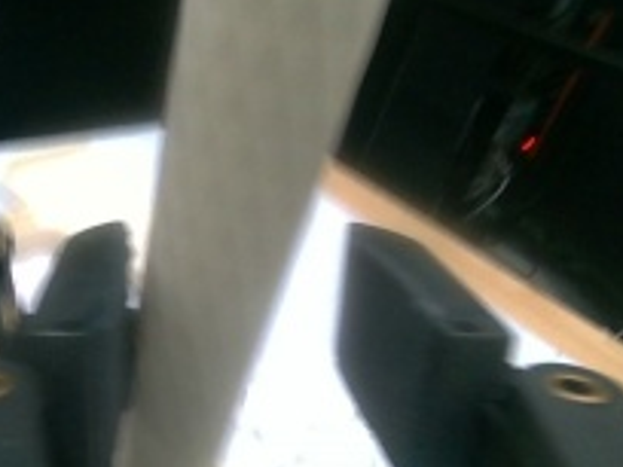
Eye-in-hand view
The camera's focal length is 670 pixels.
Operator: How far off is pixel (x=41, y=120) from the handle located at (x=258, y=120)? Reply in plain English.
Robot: Around 55.0 cm.
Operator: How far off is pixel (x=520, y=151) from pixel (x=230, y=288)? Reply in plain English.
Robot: Around 209.7 cm.
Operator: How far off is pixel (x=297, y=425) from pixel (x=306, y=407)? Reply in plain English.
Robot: Around 1.7 cm.
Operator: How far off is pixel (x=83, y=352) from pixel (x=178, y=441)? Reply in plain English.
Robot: Around 2.9 cm.
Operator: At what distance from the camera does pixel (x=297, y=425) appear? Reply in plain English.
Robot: Close to 36.3 cm.
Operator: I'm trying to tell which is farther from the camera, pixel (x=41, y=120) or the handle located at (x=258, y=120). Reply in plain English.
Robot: Pixel (x=41, y=120) lies farther out.
